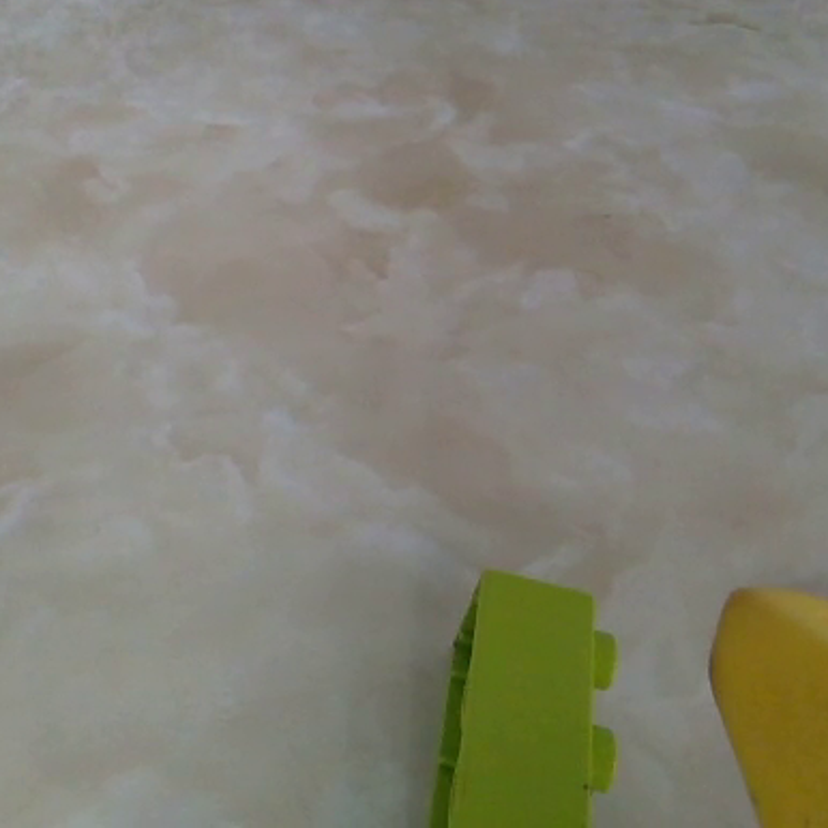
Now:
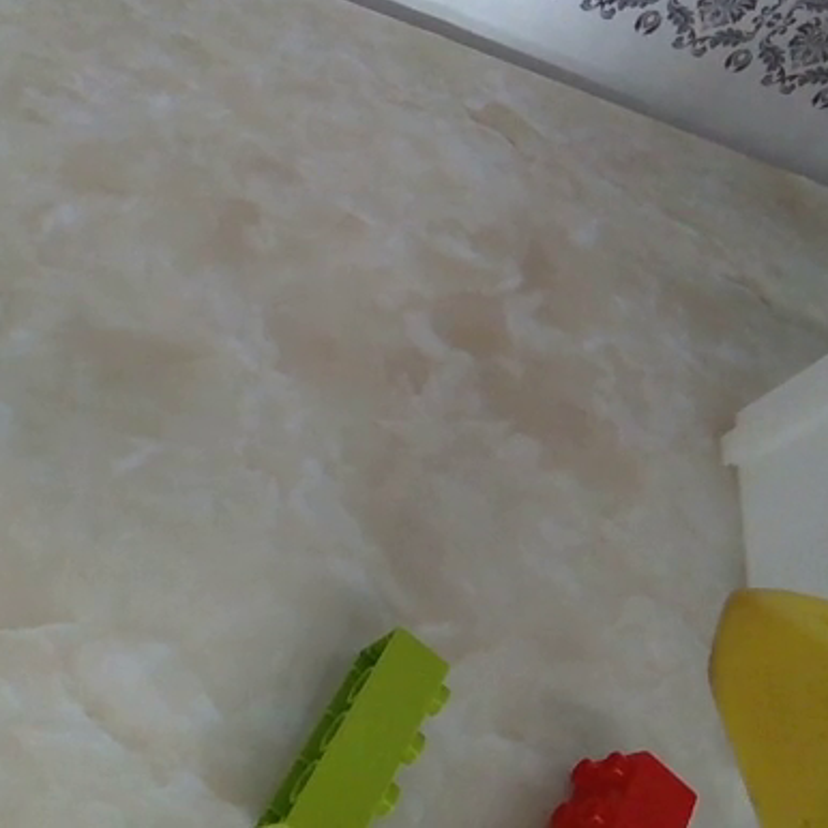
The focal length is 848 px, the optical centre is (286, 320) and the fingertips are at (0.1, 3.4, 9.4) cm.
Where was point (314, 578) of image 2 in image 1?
[338, 567]
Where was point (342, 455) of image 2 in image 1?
[313, 389]
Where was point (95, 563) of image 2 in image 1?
out of view
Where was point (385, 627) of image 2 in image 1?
[470, 585]
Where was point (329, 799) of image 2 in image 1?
out of view
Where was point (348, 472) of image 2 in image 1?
[331, 407]
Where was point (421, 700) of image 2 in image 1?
[576, 664]
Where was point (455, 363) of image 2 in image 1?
[418, 225]
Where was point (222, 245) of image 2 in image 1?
[59, 214]
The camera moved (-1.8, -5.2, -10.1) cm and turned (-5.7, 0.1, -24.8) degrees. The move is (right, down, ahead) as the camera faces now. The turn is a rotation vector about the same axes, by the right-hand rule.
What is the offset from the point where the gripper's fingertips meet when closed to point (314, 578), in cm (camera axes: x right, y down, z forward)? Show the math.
Match in image 1: (338, 567)
Lens distortion: small
Without the rotation = (338, 567) rotated by (5.7, -0.1, 24.8) degrees = (247, 479)
Parallax in y = 479 - 578 = -99 px
Pixels from centre = 479 - 320 = 159 px
Depth = (focal length * move down - pixels from centre * move ahead) / parallax = (848 * (-5.2) - 159 * (-10.1)) / (-99) = (-4409.6 - (-1605.9)) / (-99) = -2803.7 / (-99) = 28.3 cm
Right of the camera = (x - centre x) * depth / focal length = (314 - 286) * 28.3 / 848 = 0.9 cm
Down from the camera = (y - centre y) * depth / focal length = (578 - 320) * 28.3 / 848 = 8.6 cm
Offset = (right, down, depth) - fingertips = (0.9, 8.6, 28.3) - (0.1, 3.4, 9.4) = (0.8, 5.2, 18.9) cm
Between the fingers? no
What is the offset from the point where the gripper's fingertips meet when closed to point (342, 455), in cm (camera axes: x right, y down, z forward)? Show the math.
Match in image 1: (313, 389)
Lens distortion: small
Without the rotation = (313, 389) rotated by (5.7, -0.1, 24.8) degrees = (298, 312)
Parallax in y = 312 - 455 = -143 px
Pixels from centre = 312 - 320 = -8 px
Depth = (focal length * move down - pixels from centre * move ahead) / parallax = (848 * (-5.2) - (-8) * (-10.1)) / (-143) = (-4409.6 - 80.8) / (-143) = -4490.4 / (-143) = 31.4 cm
Right of the camera = (x - centre x) * depth / focal length = (342 - 286) * 31.4 / 848 = 2.1 cm
Down from the camera = (y - centre y) * depth / focal length = (455 - 320) * 31.4 / 848 = 5.0 cm
Offset = (right, down, depth) - fingertips = (2.1, 5.0, 31.4) - (0.1, 3.4, 9.4) = (2.0, 1.6, 22.0) cm
Between the fingers? no
